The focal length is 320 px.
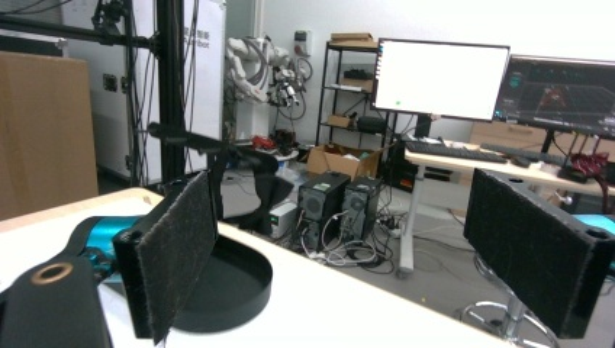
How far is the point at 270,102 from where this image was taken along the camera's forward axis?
10.065ft

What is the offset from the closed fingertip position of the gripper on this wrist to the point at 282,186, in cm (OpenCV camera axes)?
(-3.9, 0.9, 27.6)

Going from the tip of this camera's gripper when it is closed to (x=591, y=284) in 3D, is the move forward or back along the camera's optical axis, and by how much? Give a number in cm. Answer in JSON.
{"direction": "back", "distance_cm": 4.9}

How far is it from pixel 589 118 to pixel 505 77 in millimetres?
401

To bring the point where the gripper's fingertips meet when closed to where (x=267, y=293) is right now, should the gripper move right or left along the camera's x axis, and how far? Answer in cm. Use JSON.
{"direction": "left", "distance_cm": 5.8}

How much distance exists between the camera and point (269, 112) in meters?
3.320

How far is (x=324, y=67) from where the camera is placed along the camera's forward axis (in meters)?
3.284

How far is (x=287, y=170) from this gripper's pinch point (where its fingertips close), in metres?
2.945

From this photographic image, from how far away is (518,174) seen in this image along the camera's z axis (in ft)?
4.135

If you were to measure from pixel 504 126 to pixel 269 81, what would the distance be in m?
2.076

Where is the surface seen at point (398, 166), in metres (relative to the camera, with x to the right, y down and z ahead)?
(0.838, -0.069, 2.904)

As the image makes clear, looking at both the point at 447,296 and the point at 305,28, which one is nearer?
the point at 447,296

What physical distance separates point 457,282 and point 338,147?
168.1cm

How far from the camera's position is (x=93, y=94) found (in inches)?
84.98

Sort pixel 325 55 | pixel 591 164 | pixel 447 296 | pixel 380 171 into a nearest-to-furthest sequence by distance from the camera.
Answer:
pixel 591 164 → pixel 447 296 → pixel 380 171 → pixel 325 55

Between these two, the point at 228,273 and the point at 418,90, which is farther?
the point at 418,90

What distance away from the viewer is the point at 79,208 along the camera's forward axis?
2.039 ft

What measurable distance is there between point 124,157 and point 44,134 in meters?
0.536

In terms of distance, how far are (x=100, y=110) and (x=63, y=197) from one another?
68.7 centimetres

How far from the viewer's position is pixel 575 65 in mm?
1463

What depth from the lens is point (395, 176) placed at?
2942mm

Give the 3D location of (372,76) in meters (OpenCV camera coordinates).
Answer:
(0.647, -0.970, 3.136)

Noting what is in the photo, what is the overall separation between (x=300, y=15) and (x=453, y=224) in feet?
8.673

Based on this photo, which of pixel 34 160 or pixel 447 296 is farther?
pixel 34 160

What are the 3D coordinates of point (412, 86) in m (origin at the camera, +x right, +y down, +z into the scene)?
(0.546, -0.452, 1.627)

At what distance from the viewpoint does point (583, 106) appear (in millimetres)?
1444

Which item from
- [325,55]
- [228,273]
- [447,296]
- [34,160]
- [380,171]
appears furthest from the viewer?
[325,55]
